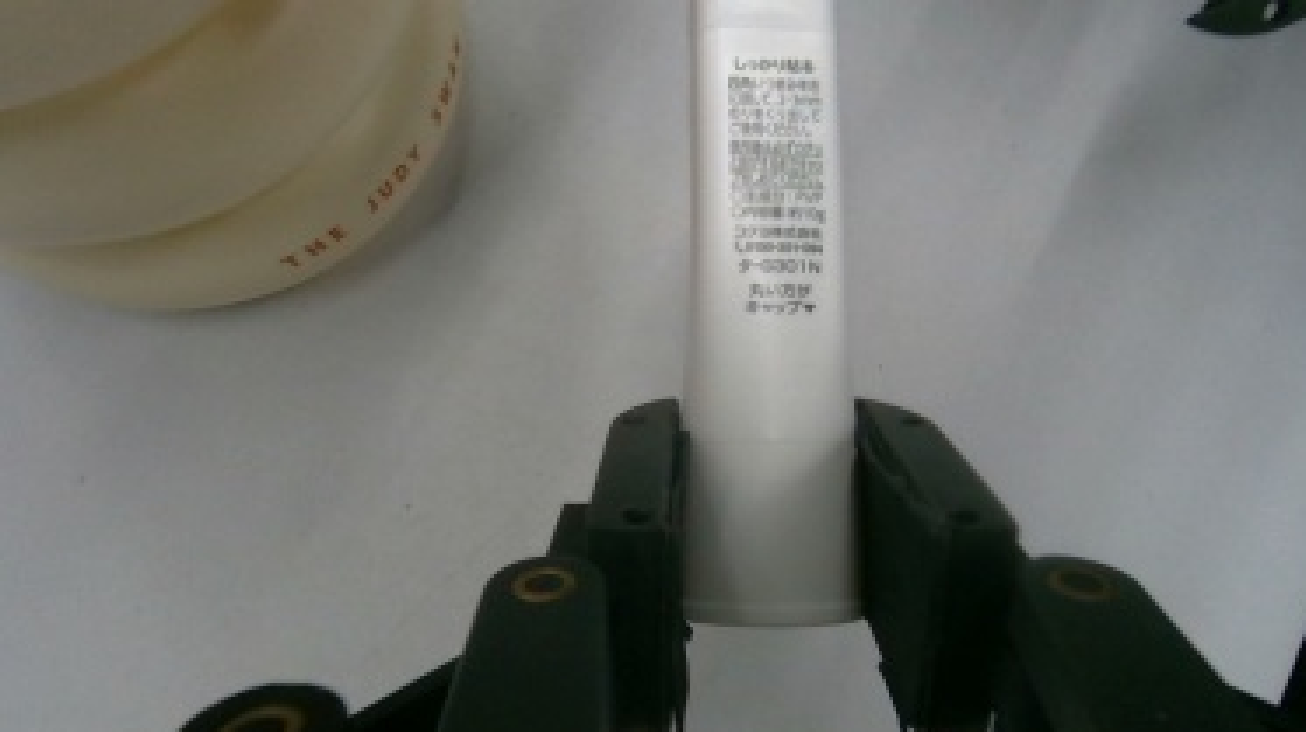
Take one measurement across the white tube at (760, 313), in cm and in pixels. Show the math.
Real span ≈ 1.7 cm
Edges: (691, 313), (842, 313)
Apparent span = 842 - 691 = 151 px
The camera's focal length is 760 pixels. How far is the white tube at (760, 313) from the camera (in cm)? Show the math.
Distance from the camera = focal length · real span / apparent span = 760 · 1.7 / 151 = 8.6 cm
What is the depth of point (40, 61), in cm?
7.3
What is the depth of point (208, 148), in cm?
9.9
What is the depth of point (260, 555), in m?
0.14
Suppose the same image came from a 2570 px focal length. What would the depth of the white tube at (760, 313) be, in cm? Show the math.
Distance from the camera = focal length · real span / apparent span = 2570 · 1.7 / 151 = 28.9 cm
